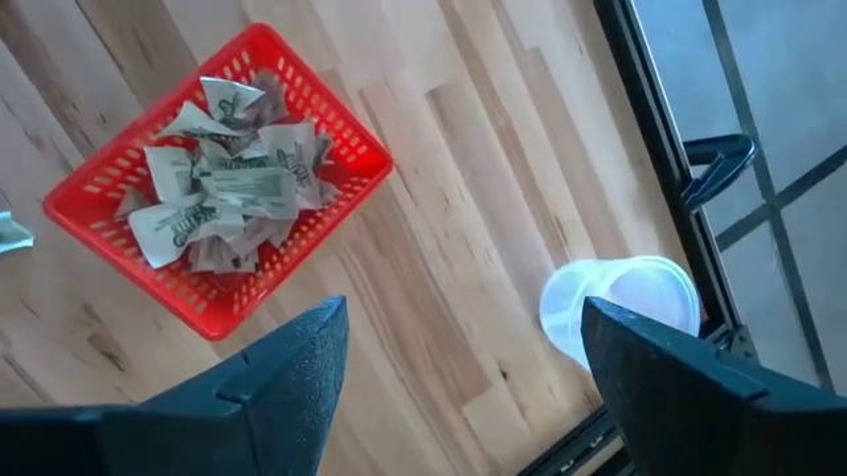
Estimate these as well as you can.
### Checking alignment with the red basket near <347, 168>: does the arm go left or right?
Left for the red basket near <347, 168>.

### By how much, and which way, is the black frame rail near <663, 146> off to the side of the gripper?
20.5 centimetres right, more or less.

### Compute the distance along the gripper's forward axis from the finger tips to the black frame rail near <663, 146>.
The black frame rail near <663, 146> is 31.0 centimetres ahead.

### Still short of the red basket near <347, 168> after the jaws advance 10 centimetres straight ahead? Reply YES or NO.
YES

